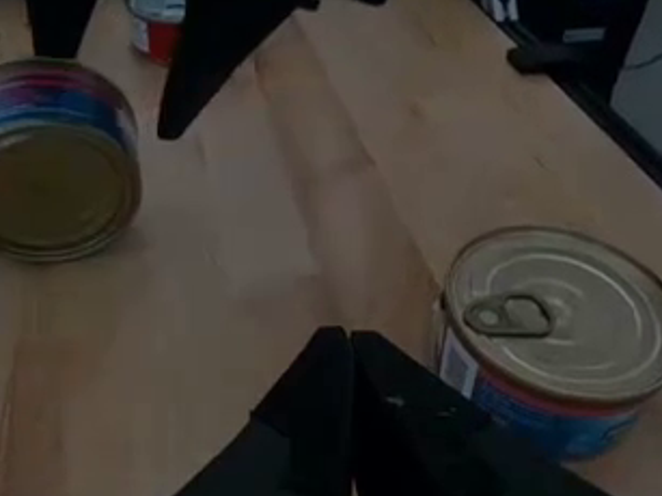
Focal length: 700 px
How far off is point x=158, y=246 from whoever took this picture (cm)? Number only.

33.0

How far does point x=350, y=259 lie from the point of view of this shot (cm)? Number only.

33.3

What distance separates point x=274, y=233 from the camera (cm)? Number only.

34.2

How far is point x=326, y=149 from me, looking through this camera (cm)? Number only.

40.0

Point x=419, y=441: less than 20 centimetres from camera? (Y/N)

Y

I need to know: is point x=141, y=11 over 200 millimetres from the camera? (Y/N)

Y

